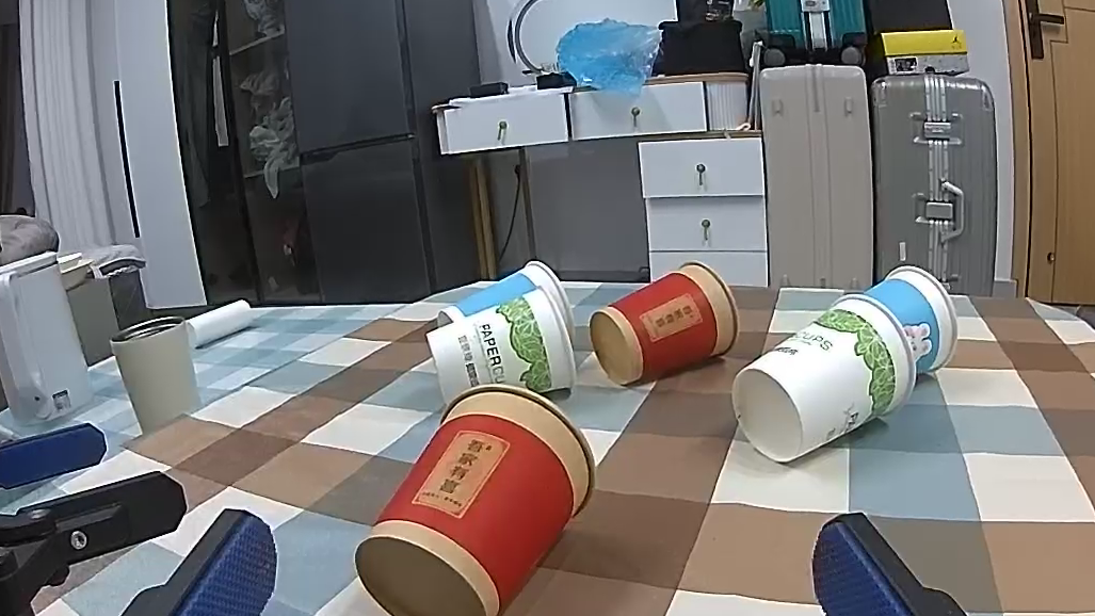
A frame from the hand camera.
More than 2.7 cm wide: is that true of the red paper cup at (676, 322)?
Yes
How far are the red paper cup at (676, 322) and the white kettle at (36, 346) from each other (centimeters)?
86.2 cm
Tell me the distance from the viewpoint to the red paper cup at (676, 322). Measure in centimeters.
44.6 cm
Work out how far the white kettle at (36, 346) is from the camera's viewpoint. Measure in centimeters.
72.7 cm
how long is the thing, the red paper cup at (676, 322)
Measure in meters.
0.105 m
